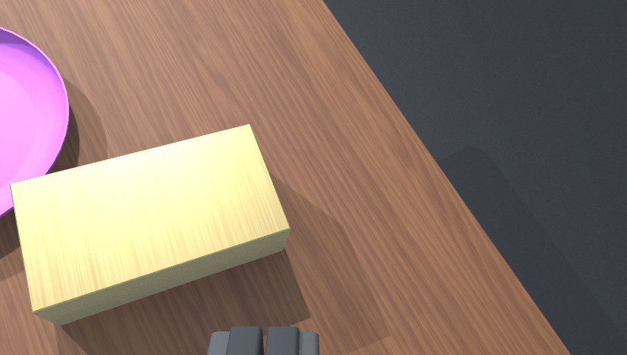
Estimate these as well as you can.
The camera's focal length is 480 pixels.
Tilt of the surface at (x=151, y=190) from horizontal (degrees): 0
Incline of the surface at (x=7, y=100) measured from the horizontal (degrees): 0
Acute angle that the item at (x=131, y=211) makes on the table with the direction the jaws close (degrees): 22
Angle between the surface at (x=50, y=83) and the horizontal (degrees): 31
